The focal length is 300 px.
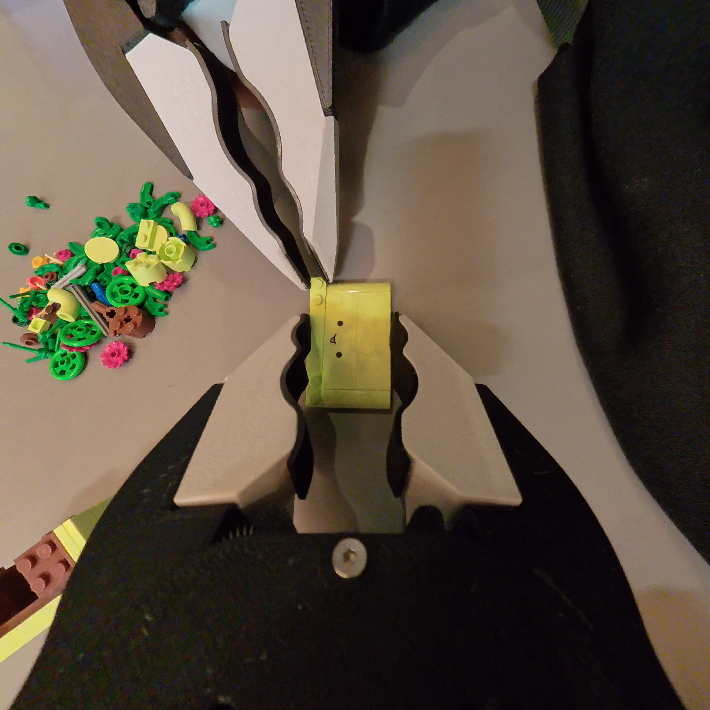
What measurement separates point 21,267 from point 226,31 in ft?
0.623

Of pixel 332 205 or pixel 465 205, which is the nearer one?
pixel 332 205

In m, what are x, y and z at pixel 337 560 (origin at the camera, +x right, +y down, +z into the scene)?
(-0.003, 0.035, 0.050)

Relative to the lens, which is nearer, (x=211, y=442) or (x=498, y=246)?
(x=211, y=442)

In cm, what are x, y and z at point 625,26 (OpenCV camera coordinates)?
(10.9, -13.2, 12.0)

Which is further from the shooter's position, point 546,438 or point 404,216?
point 404,216

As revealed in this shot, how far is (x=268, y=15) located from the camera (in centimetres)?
9.6

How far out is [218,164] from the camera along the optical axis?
11.9 centimetres

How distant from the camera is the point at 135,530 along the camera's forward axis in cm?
5.7

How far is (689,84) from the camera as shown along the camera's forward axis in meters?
0.105

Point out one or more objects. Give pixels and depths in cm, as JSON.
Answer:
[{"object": "worktop", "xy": [453, 215], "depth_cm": 16.3}, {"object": "lime brick block", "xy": [355, 342], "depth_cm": 14.3}]

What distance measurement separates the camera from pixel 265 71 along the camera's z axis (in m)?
0.103

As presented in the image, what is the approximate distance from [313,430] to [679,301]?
0.153 meters

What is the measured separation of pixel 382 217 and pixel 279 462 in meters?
0.145

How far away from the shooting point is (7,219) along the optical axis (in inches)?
7.53

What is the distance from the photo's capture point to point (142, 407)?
6.14 inches

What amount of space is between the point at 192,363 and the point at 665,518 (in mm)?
227

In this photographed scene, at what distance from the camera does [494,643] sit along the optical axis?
0.136 feet
